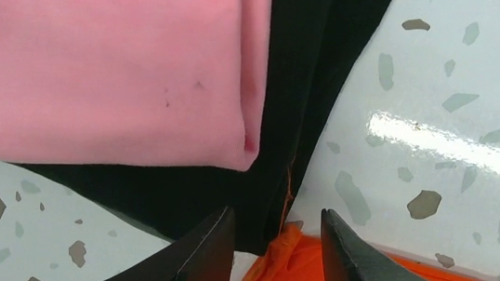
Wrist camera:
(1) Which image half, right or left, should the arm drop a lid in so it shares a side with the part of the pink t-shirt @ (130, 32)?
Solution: left
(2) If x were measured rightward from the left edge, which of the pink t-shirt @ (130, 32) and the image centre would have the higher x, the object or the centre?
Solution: the centre
